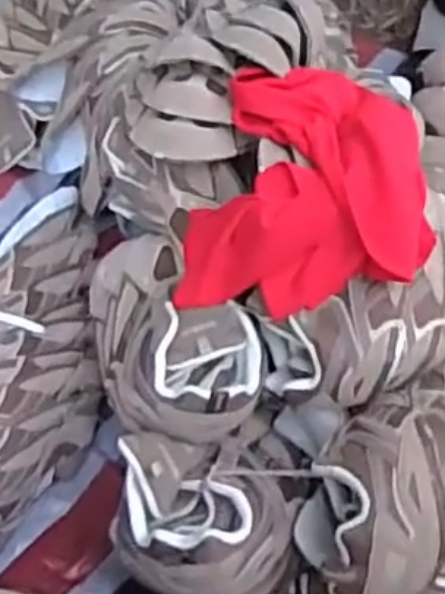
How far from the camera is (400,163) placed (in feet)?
2.484

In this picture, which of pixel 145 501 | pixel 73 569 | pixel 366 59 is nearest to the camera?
pixel 145 501

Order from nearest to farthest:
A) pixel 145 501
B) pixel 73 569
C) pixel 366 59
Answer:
pixel 145 501 → pixel 73 569 → pixel 366 59

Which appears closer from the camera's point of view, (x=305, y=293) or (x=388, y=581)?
(x=388, y=581)

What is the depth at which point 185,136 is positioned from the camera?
2.597 feet

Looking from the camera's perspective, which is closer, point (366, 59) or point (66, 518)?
point (66, 518)

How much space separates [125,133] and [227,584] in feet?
1.431

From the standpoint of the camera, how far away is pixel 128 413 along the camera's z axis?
78.1 centimetres

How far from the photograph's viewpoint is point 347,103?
2.570 ft

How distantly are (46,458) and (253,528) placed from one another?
27.7cm

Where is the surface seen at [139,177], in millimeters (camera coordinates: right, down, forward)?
(-89, -128, 870)

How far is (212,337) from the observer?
77.7cm

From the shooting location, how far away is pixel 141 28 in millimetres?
970

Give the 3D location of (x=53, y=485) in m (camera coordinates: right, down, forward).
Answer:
(-0.178, 0.192, 0.916)

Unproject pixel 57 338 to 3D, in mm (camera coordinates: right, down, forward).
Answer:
(-183, 43, 939)

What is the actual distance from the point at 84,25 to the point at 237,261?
43.5 cm

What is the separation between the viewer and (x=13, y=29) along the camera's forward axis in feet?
3.713

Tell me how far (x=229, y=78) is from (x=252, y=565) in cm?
45.0

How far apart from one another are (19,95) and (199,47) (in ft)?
1.200

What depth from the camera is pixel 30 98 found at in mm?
1081

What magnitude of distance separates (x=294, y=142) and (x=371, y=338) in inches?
7.77

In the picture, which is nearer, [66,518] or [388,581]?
[388,581]

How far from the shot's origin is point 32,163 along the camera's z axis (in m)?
1.181
